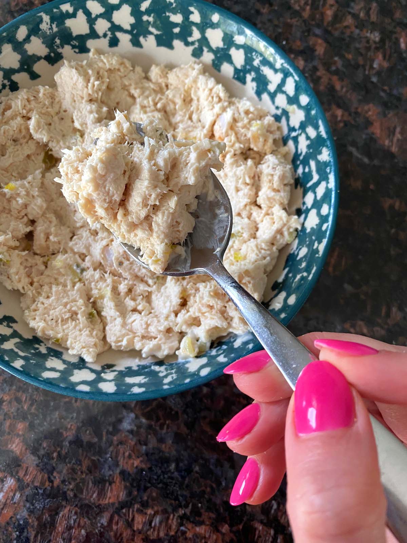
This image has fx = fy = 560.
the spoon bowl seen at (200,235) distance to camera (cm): 24
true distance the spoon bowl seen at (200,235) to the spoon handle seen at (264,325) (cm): 6
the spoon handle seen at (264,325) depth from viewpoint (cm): 20
